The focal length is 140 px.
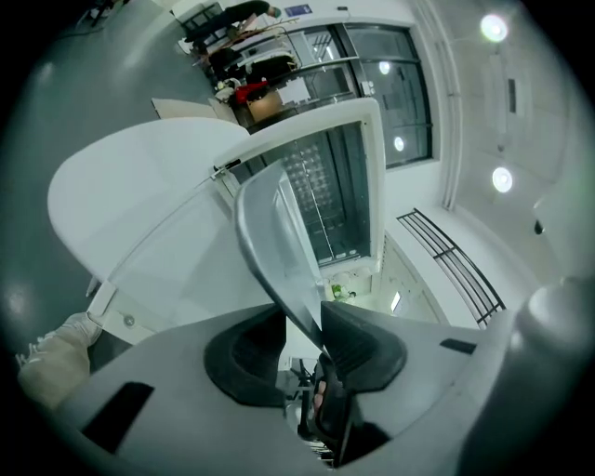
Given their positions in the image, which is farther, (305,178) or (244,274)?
(305,178)

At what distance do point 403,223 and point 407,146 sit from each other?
195.9cm

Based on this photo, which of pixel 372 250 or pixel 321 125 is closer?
pixel 321 125

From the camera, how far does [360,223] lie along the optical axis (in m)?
0.342

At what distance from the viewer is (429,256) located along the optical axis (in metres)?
2.128

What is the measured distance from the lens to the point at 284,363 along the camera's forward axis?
0.694 feet

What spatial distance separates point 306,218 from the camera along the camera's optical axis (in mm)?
536

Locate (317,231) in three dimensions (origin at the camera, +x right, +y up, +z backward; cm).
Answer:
(6.1, 1.6, -49.0)

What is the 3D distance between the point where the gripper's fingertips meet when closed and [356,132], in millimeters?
245

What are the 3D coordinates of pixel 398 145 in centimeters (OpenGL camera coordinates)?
(232.5, 216.2, -257.8)

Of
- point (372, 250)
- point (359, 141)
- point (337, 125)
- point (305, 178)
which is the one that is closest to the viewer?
point (337, 125)

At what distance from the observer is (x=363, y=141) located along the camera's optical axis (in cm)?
17.6

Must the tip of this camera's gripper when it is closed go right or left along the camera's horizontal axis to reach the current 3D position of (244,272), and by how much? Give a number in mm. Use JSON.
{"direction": "left", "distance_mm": 99}

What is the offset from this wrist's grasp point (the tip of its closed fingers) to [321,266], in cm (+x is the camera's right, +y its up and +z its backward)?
(5.0, -2.9, -27.1)

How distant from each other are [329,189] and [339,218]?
10.9 cm

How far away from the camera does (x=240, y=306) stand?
0.593ft

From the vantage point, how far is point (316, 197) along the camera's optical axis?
48.6 cm

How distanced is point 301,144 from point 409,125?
3942mm

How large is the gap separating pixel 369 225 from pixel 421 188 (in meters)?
4.181

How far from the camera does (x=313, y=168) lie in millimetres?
420

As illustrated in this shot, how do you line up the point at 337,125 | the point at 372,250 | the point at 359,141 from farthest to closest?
the point at 372,250, the point at 359,141, the point at 337,125

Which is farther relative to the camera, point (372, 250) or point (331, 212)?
point (331, 212)

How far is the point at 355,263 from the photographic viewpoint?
0.356m

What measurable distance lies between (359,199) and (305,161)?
22.1cm

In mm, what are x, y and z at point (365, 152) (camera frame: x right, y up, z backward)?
(101, 130, -186)

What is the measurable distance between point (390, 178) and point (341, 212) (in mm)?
3230
